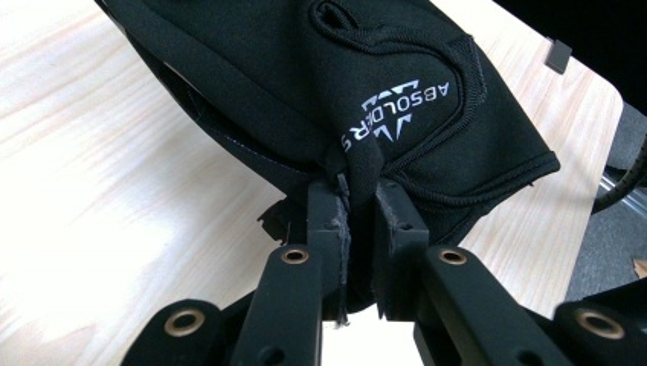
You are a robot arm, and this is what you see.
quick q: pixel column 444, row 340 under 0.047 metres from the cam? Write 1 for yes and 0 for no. 0
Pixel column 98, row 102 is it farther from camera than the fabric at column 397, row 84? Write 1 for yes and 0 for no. 1
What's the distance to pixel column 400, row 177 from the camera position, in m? About 0.10 metres
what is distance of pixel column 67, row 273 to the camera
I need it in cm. About 18 centimetres
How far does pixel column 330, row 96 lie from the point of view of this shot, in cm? About 8 centimetres
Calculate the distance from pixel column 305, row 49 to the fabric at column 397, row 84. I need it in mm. About 26 millimetres
